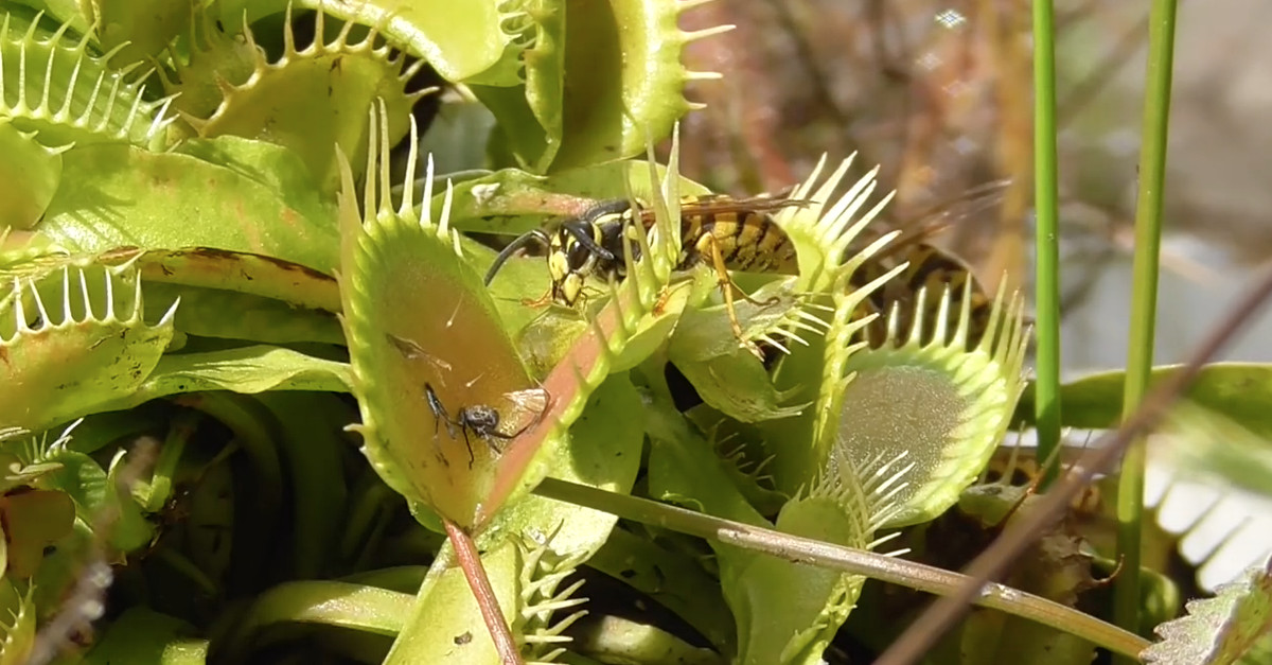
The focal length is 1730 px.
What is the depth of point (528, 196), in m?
0.117
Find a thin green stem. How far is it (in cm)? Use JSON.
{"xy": [845, 559], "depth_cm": 9.1}
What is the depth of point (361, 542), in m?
0.113
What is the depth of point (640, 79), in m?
0.118
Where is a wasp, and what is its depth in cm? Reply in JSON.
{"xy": [700, 242], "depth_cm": 11.4}
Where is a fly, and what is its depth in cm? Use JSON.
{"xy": [489, 418], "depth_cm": 9.2}
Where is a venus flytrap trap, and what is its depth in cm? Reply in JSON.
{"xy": [933, 403], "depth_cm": 11.5}
